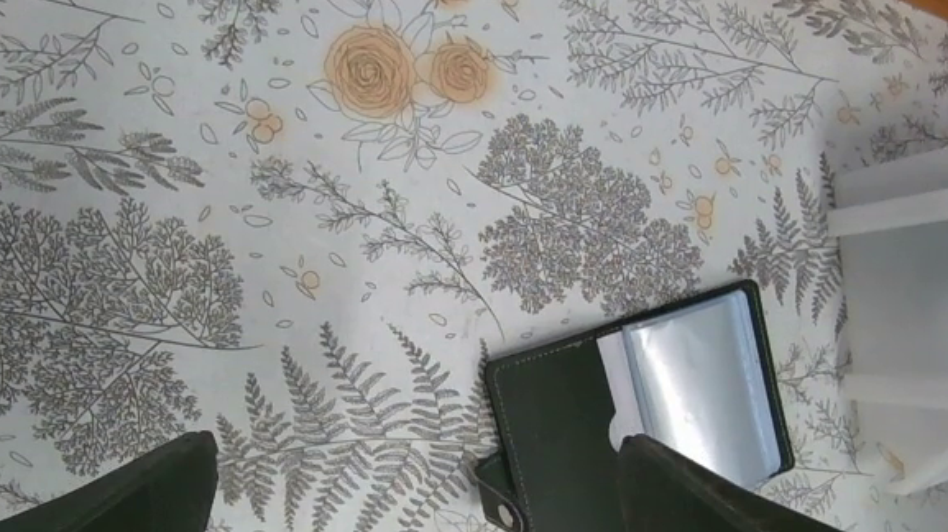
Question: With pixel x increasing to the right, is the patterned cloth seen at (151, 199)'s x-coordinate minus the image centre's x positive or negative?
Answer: Negative.

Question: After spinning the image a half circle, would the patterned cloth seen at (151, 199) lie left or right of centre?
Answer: Right.

